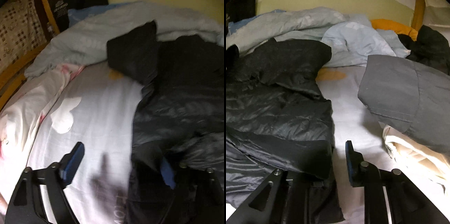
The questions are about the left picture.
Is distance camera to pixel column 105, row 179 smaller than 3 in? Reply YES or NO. NO
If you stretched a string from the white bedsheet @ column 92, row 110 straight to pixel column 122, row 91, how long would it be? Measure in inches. roughly 3.7 in
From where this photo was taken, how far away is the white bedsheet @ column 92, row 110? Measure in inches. roughly 10.2 in
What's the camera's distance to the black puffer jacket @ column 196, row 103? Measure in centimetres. roughly 16.4 cm
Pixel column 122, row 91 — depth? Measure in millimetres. roughly 282 mm
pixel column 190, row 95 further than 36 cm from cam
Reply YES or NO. NO
